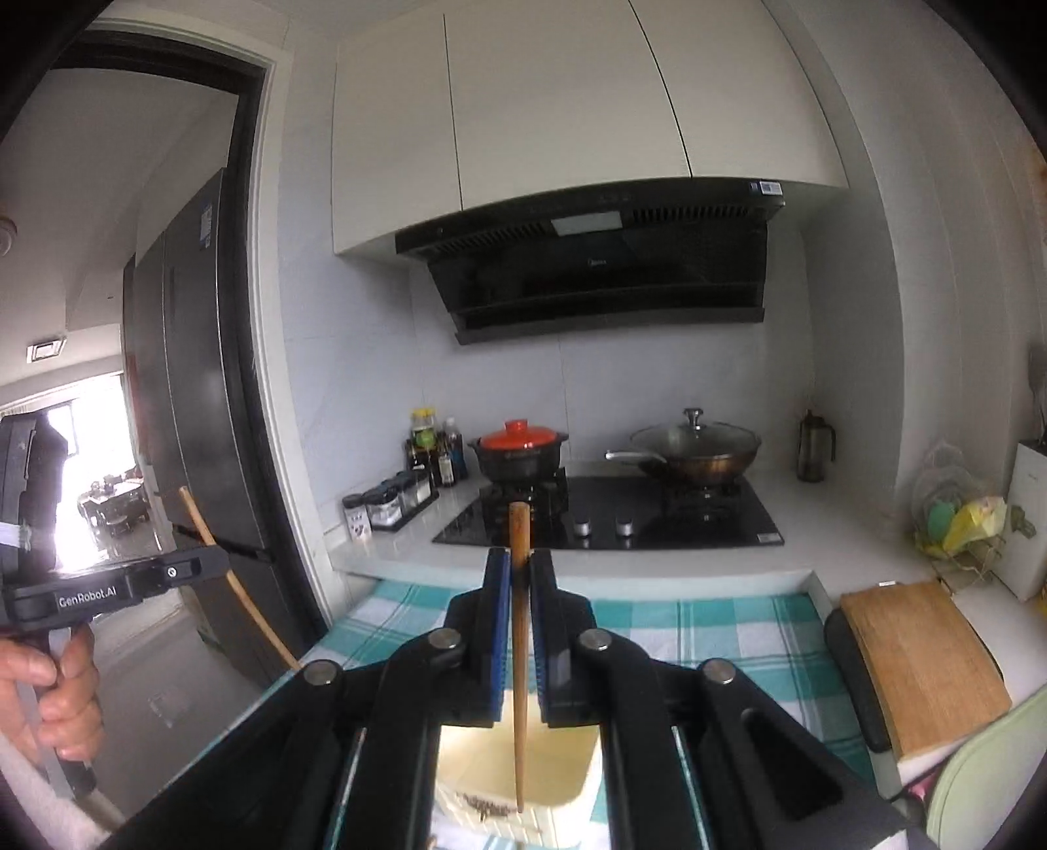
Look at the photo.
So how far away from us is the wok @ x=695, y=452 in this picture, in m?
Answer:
about 0.759 m
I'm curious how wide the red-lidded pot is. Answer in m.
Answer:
about 0.206 m
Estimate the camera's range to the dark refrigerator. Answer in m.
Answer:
about 0.807 m
